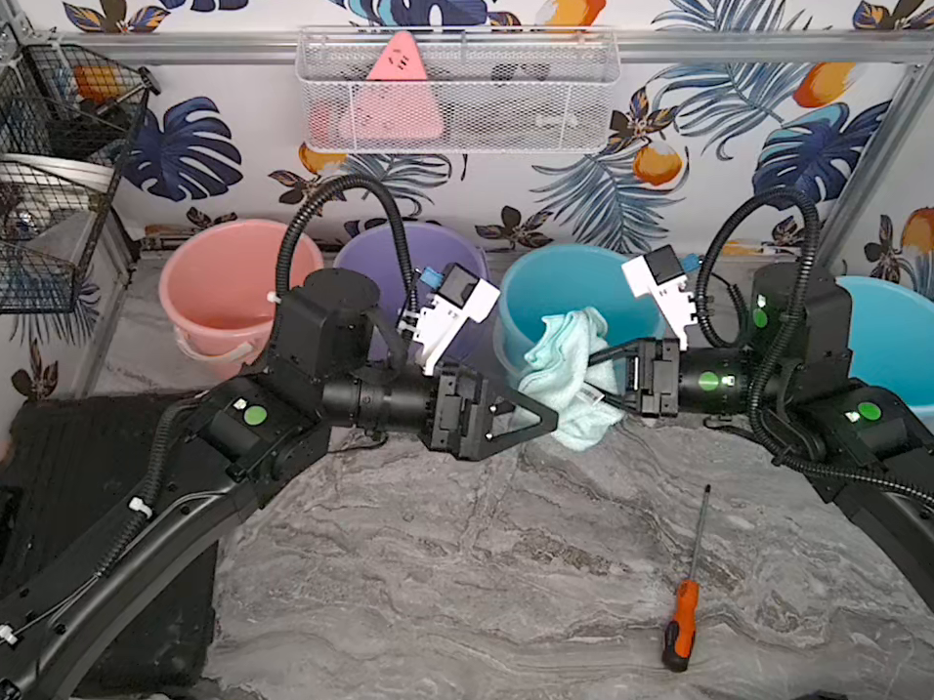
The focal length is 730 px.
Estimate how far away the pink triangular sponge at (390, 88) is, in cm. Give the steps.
True size ≈ 12.4 cm
Edges: (390, 37), (390, 140)
Apparent size = 140 − 37 = 103 px
Depth = focal length × true size ÷ apparent size = 730 × 12.4 ÷ 103 = 87.9 cm
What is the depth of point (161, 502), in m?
0.464
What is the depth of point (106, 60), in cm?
95.0
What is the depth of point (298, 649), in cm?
84.6
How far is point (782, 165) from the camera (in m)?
1.130
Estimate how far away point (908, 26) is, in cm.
95.0
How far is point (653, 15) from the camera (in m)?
0.936
